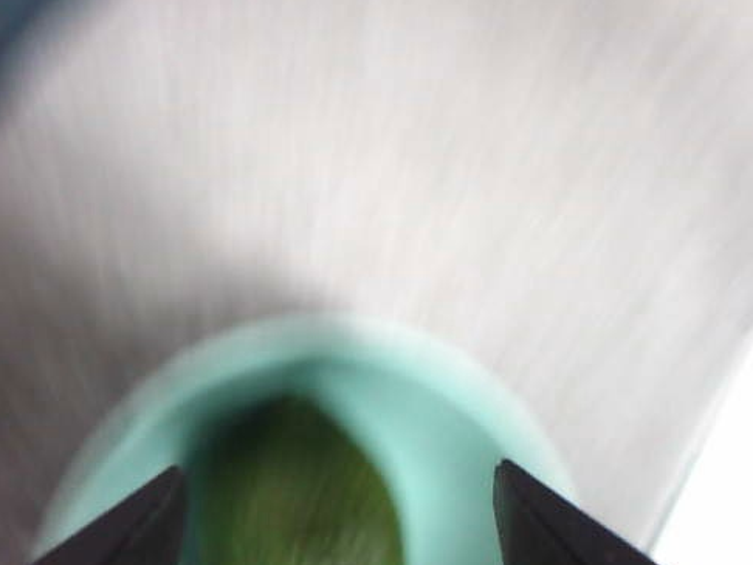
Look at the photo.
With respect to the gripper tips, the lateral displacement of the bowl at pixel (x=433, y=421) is twenty-four millimetres right.
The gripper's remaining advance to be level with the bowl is sixty-six millimetres.
